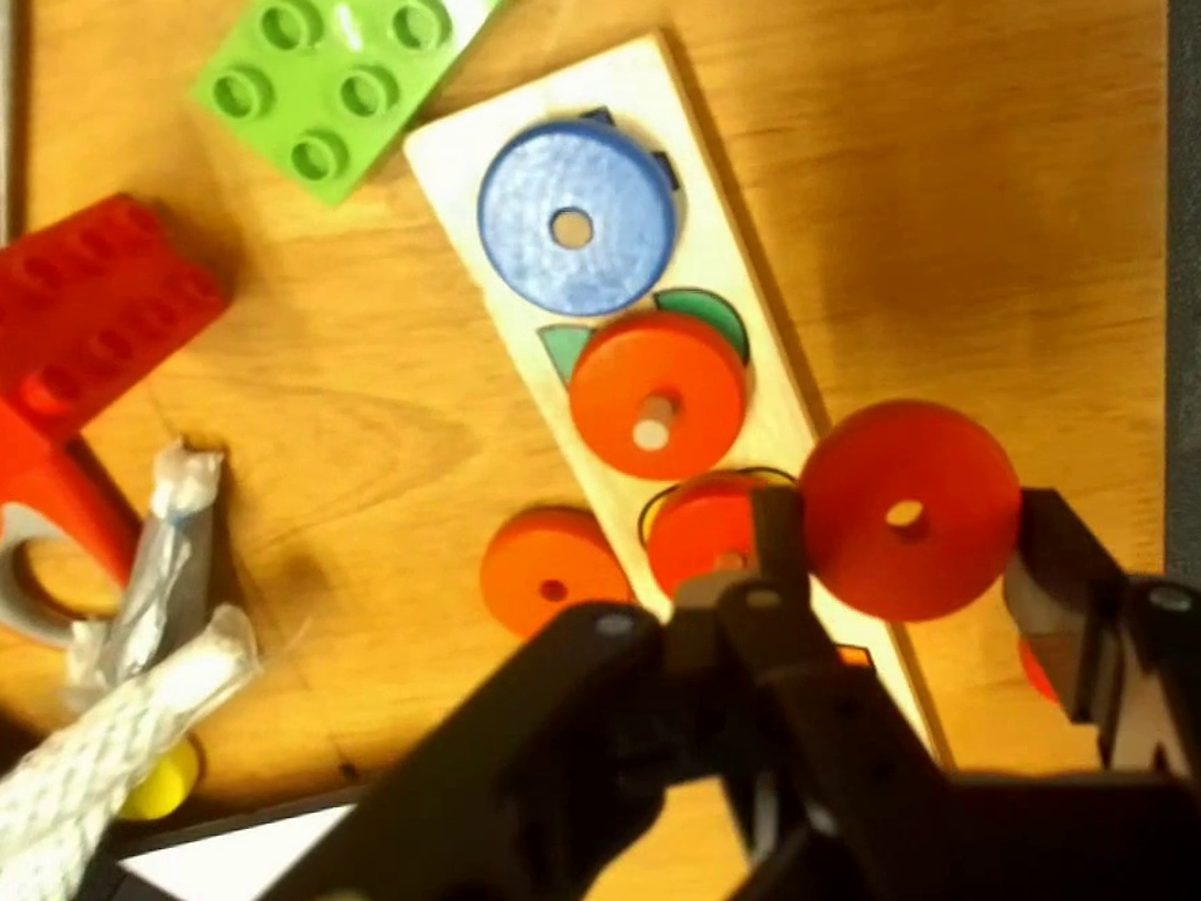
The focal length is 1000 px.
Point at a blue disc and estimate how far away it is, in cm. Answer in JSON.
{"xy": [530, 205], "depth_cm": 18.0}
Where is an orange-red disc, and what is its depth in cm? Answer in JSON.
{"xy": [901, 457], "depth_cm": 15.2}
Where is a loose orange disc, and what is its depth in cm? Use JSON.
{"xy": [545, 552], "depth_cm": 23.3}
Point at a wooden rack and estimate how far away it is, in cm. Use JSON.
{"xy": [708, 237], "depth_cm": 19.3}
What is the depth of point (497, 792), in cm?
9.1
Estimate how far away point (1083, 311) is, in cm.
21.4
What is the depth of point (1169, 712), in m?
0.097
